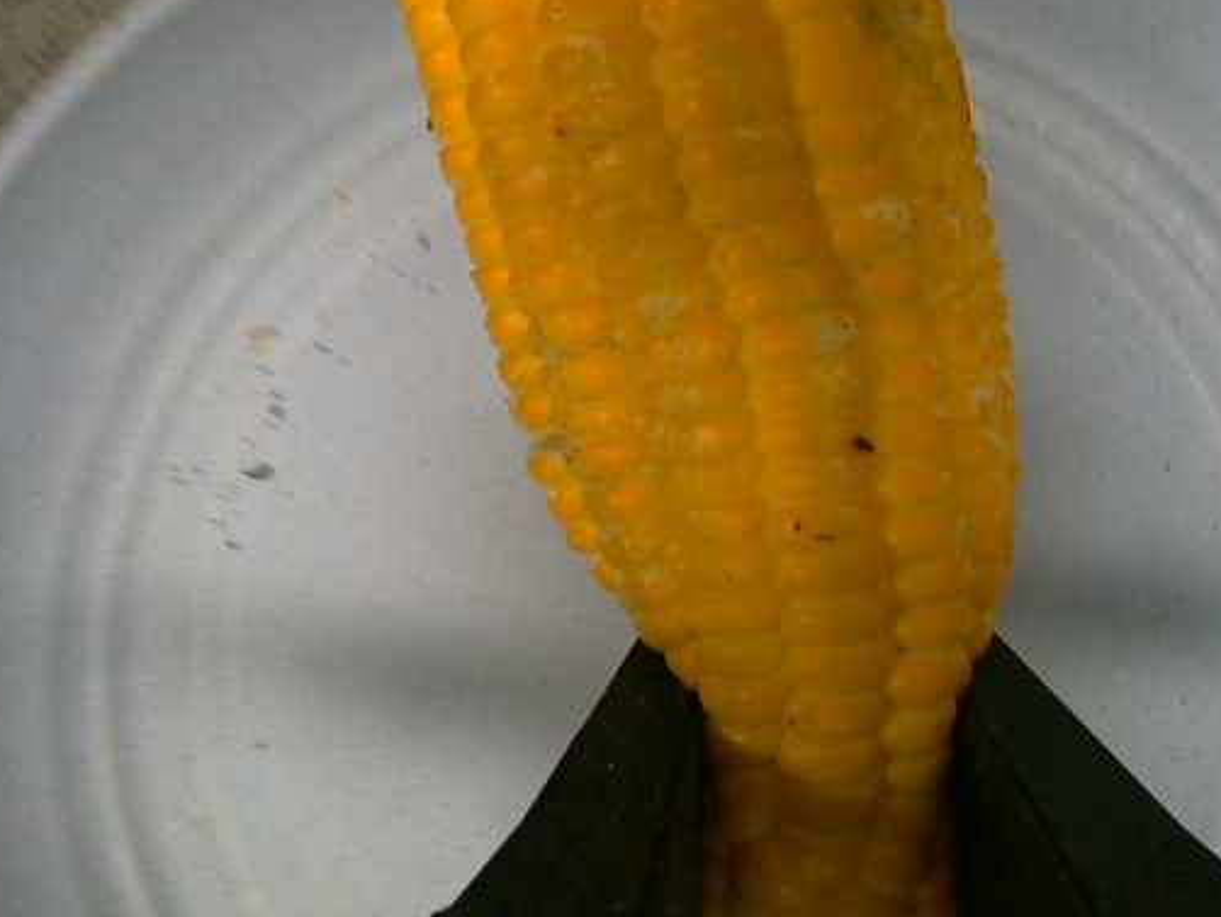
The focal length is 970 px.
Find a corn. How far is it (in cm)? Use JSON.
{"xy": [689, 64], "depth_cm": 6.9}
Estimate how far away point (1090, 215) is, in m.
0.142
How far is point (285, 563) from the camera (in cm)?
13.5
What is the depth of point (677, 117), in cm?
7.0
